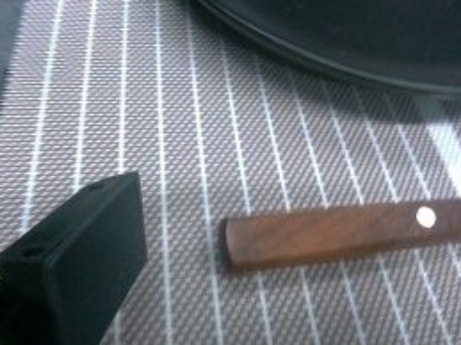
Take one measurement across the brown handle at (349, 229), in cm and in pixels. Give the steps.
Real size ~ 1.5 cm
Opposite edges: (347, 206), (352, 257)
Size in the image = sqrt((352 - 347)**2 + (257 - 206)**2) = 51 px
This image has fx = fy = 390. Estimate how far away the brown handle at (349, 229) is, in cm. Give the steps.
Depth = focal length * real size / size in the image = 390 * 1.5 / 51 = 11.5 cm
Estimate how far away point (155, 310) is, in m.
0.105
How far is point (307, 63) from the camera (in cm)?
12.8
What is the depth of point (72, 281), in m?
0.065
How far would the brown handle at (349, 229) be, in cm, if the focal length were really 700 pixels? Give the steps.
Depth = focal length * real size / size in the image = 700 * 1.5 / 51 = 20.6 cm
